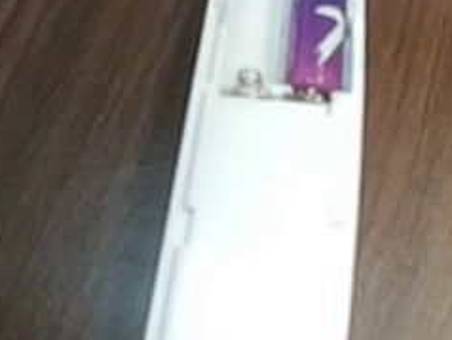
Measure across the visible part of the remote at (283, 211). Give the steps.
Real size ≈ 2.9 cm
Opposite edges: (172, 196), (358, 222)
Size in the image = sqrt((358 - 172)^2 + (222 - 196)^2) = 188 px
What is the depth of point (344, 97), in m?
0.104
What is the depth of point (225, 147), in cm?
10.2
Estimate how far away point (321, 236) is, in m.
0.092
